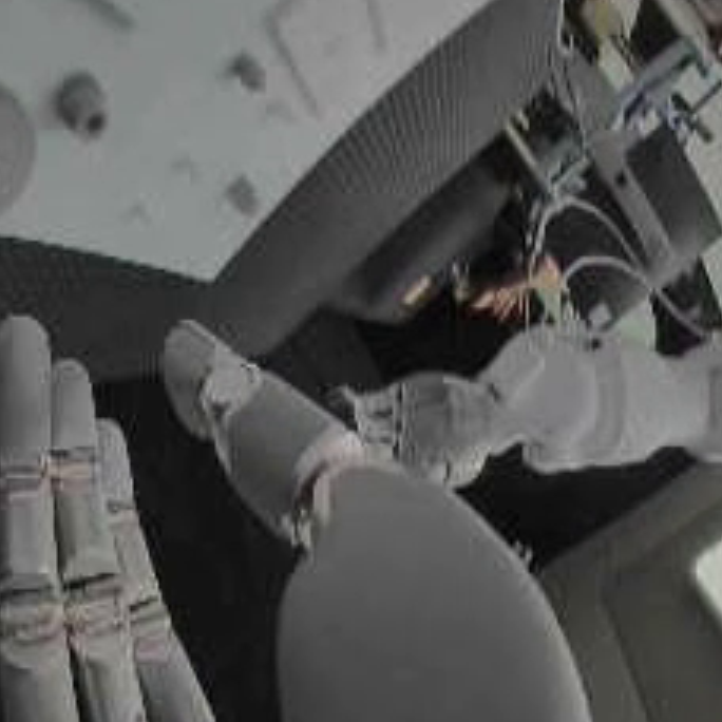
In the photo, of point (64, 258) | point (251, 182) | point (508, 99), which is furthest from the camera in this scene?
point (508, 99)

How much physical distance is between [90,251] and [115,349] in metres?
0.152

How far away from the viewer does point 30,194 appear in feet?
0.584

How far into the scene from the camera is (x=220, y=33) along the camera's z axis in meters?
0.208

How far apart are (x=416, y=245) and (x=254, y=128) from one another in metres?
1.250

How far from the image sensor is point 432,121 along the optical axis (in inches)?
20.26

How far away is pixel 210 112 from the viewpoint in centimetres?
25.0

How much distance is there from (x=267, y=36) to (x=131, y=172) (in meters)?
0.104

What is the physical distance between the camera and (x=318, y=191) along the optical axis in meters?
0.459

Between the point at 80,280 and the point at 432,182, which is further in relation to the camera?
the point at 432,182

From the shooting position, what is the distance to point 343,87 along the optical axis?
326 mm

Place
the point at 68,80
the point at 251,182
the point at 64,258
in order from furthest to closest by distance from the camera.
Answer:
the point at 251,182 → the point at 64,258 → the point at 68,80

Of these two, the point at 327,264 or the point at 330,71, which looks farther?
the point at 327,264

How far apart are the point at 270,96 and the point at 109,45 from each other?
13.1 centimetres

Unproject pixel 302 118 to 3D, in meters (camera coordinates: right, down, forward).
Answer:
(-0.037, -0.153, 0.328)

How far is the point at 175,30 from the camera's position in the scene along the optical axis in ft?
0.608

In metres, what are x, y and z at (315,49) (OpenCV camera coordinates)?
(-0.019, -0.163, 0.263)

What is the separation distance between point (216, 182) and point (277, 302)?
34.5cm

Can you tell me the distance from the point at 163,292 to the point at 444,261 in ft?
4.407

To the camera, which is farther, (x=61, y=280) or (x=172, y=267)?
(x=172, y=267)

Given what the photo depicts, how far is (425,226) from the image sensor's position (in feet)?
4.830

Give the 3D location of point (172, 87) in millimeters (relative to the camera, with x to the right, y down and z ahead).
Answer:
(-92, -127, 211)

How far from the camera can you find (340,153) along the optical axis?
42.8cm
